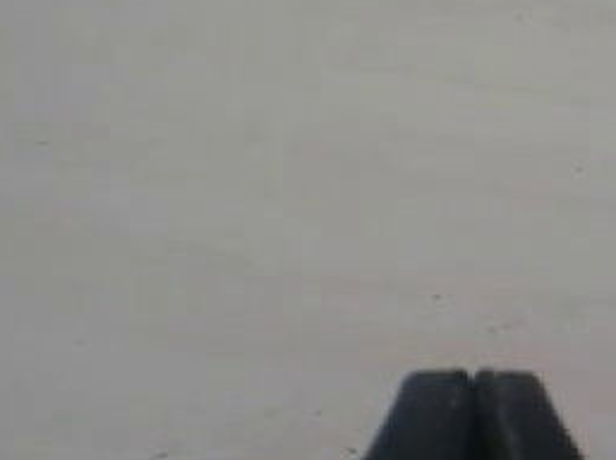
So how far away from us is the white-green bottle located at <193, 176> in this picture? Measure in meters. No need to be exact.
I can't find the white-green bottle in this picture.
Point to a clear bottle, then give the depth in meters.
I'd need a view that shows the clear bottle, and this one doesn't.
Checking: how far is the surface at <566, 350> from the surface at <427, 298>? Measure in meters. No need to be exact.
The straight-line distance between the surface at <566, 350> and the surface at <427, 298> is 0.05 m.
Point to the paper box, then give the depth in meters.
I don't see any paper box in this image.
